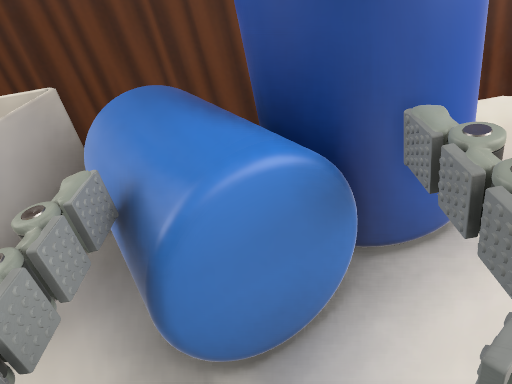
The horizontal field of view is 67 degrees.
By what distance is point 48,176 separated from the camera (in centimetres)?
28.8

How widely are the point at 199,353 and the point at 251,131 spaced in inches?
3.44

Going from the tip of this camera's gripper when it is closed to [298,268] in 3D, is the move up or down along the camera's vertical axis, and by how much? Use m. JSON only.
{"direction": "down", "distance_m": 0.041}

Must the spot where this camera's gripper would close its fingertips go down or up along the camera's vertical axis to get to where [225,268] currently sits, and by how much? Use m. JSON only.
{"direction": "down", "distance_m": 0.037}

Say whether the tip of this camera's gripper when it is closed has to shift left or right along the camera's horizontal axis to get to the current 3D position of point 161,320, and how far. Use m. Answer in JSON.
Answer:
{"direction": "left", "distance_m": 0.030}

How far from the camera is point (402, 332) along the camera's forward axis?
16.6cm

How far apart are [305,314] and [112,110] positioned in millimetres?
153

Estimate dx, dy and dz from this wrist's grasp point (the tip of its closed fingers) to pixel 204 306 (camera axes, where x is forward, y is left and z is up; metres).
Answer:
(-0.013, 0.016, -0.051)

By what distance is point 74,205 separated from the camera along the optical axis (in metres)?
0.131

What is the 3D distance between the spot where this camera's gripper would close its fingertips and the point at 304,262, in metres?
0.045

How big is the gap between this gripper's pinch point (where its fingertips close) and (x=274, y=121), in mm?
54

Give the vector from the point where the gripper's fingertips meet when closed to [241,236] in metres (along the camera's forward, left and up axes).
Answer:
(-0.017, 0.003, -0.026)

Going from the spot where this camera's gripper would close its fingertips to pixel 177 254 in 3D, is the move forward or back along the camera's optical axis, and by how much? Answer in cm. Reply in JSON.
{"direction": "back", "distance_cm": 2.7}

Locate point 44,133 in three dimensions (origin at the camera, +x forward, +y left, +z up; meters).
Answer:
(0.289, 0.159, 0.044)

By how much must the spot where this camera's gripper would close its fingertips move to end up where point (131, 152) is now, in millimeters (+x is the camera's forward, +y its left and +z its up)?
(20, 53, 7)

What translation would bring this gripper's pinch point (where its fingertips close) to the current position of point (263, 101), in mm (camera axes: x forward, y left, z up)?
(48, -6, 36)

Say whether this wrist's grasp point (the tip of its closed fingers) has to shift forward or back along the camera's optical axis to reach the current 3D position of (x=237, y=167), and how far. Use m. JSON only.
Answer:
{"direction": "back", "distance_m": 0.024}

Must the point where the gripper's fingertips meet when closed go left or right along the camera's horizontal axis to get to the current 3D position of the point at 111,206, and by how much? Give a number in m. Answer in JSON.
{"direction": "left", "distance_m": 0.056}

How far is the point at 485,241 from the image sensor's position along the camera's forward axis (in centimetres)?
9.7

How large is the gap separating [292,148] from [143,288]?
71 mm
